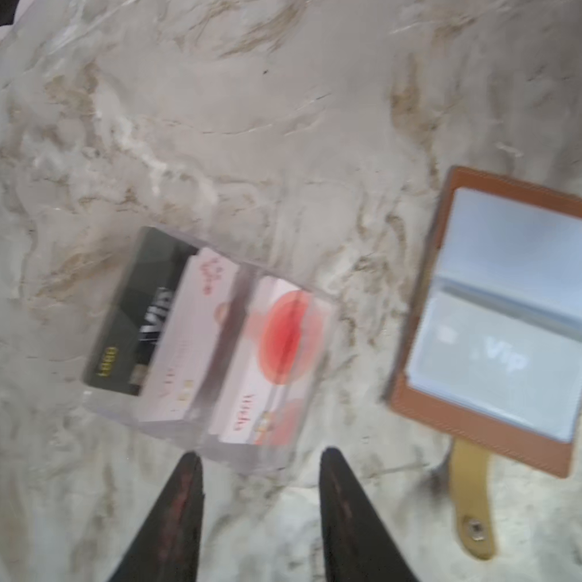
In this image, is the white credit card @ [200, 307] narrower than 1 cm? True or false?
False.
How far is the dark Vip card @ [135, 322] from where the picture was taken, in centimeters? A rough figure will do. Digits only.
21
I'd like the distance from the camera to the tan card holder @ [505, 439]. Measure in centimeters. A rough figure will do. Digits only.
23
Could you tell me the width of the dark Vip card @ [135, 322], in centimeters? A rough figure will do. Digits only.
3
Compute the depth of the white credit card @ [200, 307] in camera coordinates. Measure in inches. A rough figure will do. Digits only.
9
